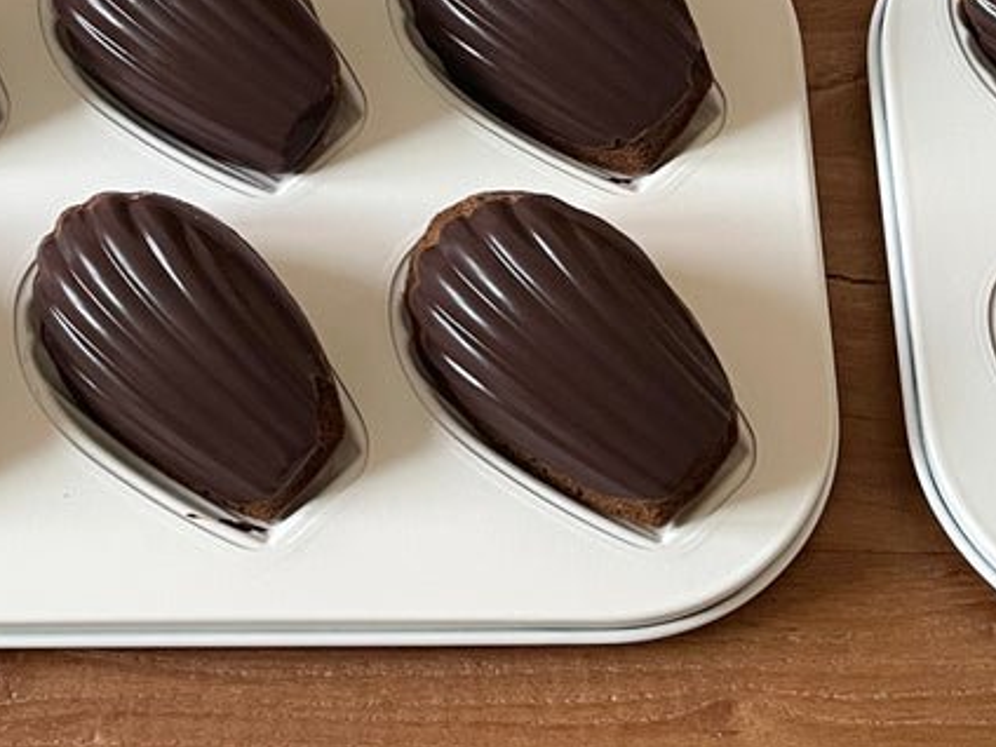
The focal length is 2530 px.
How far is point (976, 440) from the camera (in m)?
0.483
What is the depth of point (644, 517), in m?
0.472
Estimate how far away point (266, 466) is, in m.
0.466
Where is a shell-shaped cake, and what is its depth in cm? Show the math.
Pixel: (569, 353)
Edge pixels: (433, 221), (703, 487)
Apparent span = sqrt((703 - 433)^2 + (487 - 221)^2) = 379 px
Actual span ≈ 7.0 cm
Distance = focal length * actual span / apparent span = 2530 * 7.0 / 379 = 46.7 cm
